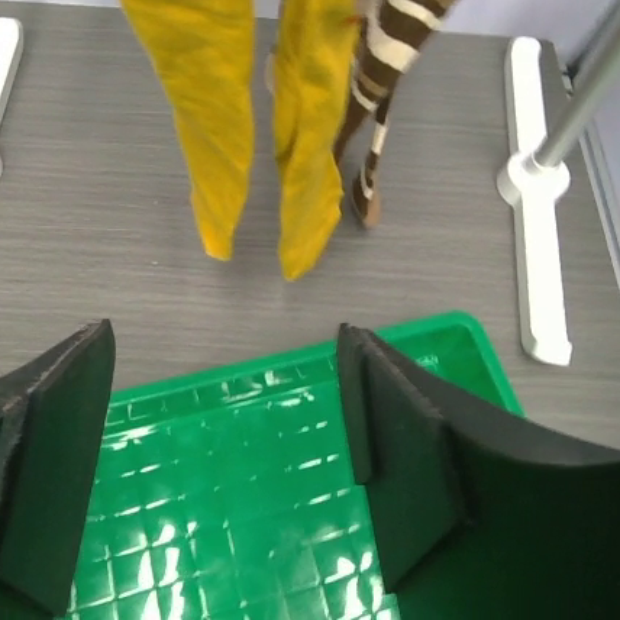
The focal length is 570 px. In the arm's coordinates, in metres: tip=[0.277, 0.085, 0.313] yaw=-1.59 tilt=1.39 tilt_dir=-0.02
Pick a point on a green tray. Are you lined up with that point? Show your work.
Green tray: pixel (229, 514)
Spot straight below the gripper: (230, 499)
Offset right in the picture ≈ -0.001 m
Offset up in the picture ≈ -0.011 m
Picture right, in the arm's axes = (cos(yaw), sin(yaw)) = (cos(-1.59), sin(-1.59)) = (-0.019, -1.000)
Picture up, in the arm's axes = (-sin(yaw), cos(yaw)) = (1.000, -0.019)
Move = offset right × picture right + offset up × picture up = -0.001 × (-0.019, -1.000) + (-0.011) × (1.000, -0.019) = (-0.011, 0.001) m
New position = tip + move = (0.277, 0.085) + (-0.011, 0.001) = (0.266, 0.086) m
Length of the move = √((-0.011)² + 0.001²) = 0.011 m
Lined up (within 0.02 m)? 0.011 < 0.02, so yes
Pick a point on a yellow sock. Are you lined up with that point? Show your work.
Yellow sock: pixel (316, 41)
Spot straight below the gripper: (230, 499)
Offset right in the picture ≈ 0.033 m
Offset up in the picture ≈ 0.126 m
Picture right, in the arm's axes = (cos(yaw), sin(yaw)) = (cos(-1.59), sin(-1.59)) = (-0.019, -1.000)
Picture up, in the arm's axes = (-sin(yaw), cos(yaw)) = (1.000, -0.019)
Move = offset right × picture right + offset up × picture up = 0.033 × (-0.019, -1.000) + 0.126 × (1.000, -0.019) = (0.125, -0.035) m
New position = tip + move = (0.277, 0.085) + (0.125, -0.035) = (0.402, 0.050) m
Length of the move = √(0.125² + (-0.035)²) = 0.130 m
Lined up (within 0.02 m)? 0.130 ≥ 0.02, so no
